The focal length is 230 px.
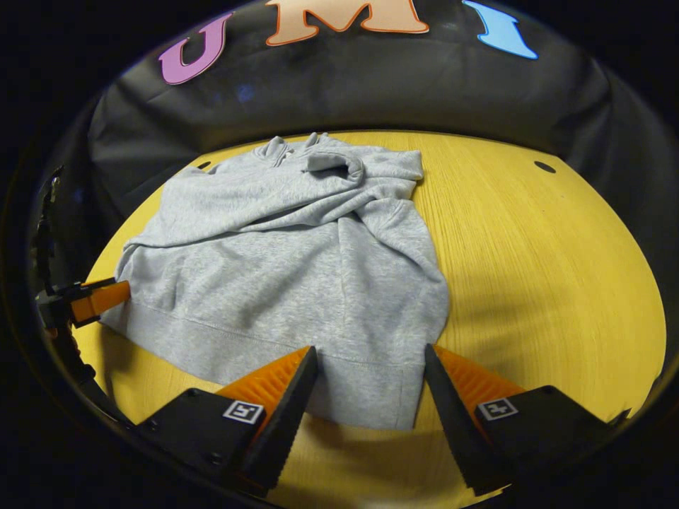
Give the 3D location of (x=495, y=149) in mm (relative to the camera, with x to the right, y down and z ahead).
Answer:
(338, -276, 369)

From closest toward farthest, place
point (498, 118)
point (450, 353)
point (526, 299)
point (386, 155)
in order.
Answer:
point (450, 353)
point (526, 299)
point (386, 155)
point (498, 118)

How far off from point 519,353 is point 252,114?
732mm

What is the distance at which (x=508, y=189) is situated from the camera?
261 millimetres

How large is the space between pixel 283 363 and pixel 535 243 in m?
0.276

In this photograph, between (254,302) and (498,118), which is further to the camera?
(498,118)

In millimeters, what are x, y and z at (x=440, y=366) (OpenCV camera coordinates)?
(54, 71, 103)

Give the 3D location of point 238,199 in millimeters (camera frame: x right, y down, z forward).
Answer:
(-124, -74, 247)

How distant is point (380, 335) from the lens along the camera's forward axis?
0.148 metres

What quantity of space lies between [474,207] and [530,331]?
18.1 centimetres

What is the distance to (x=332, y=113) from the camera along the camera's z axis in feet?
1.515

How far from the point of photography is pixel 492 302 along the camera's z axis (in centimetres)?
15.3

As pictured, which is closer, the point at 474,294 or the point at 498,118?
the point at 474,294

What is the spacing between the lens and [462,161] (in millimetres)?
330

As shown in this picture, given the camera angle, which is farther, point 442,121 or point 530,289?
point 442,121

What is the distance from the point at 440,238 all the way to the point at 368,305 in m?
0.113

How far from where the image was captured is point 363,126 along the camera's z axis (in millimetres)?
485

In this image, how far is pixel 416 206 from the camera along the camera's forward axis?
0.254 metres

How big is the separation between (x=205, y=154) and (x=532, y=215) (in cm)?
87.3

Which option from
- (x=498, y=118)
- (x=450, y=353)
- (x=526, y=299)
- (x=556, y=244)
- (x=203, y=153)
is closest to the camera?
(x=450, y=353)

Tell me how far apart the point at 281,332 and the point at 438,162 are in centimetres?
36.5

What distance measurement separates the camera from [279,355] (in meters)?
0.142

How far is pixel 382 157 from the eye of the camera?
12.10 inches
